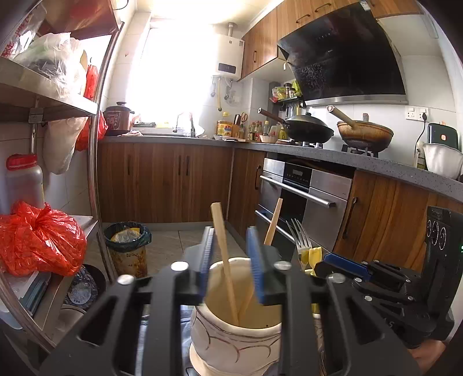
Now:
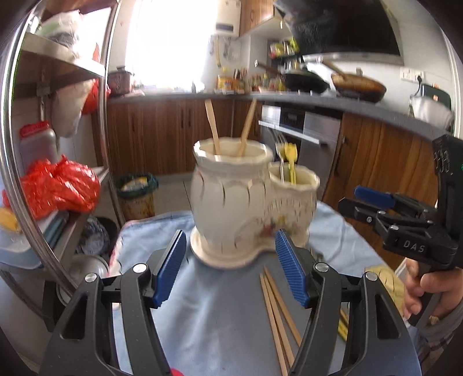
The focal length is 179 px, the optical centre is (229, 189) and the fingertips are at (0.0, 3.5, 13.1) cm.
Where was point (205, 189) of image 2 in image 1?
[212, 342]
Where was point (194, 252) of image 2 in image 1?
[195, 370]
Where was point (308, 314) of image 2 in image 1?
out of view
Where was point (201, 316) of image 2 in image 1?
out of view
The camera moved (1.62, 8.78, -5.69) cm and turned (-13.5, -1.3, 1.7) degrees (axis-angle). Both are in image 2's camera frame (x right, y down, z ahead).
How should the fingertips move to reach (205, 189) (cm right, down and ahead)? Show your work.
Match in image 1: (212, 342)
Lens distortion: too large to triangulate
Estimated depth ≈ 17.2 cm
Right of the camera = (x - centre x) · depth / focal length = (205 - 229) · 17.2 / 179 = -2.3 cm
Down from the camera = (y - centre y) · depth / focal length = (189 - 189) · 17.2 / 179 = 0.0 cm
Offset = (right, down, depth) - fingertips = (-2.3, 0.0, 17.2) - (0.0, 3.5, 13.1) = (-2.3, -3.5, 4.1) cm
Would the fingertips close on that exact spot? no
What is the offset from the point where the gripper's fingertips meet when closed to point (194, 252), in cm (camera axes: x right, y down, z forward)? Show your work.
Match in image 1: (195, 370)
Lens distortion: too large to triangulate
Estimated depth ≈ 22.1 cm
Right of the camera ≈ -4.6 cm
Down from the camera ≈ 8.3 cm
Offset = (right, down, depth) - fingertips = (-4.6, 8.3, 22.1) - (0.0, 3.5, 13.1) = (-4.6, 4.8, 9.0) cm
Would the fingertips close on that exact spot? no
